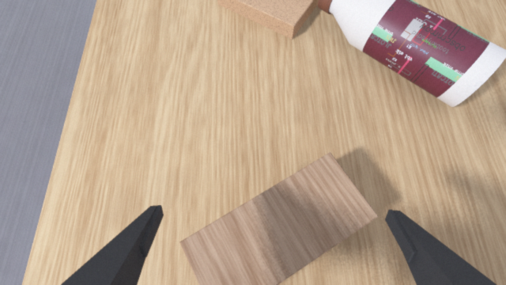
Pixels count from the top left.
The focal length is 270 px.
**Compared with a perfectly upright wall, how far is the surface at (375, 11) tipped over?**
approx. 55 degrees

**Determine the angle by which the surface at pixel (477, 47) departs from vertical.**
approx. 85 degrees

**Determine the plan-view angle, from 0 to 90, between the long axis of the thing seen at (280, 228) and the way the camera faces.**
approx. 61 degrees

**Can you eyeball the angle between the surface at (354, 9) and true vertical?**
approx. 37 degrees

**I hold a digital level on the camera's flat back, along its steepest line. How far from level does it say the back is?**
approx. 22 degrees

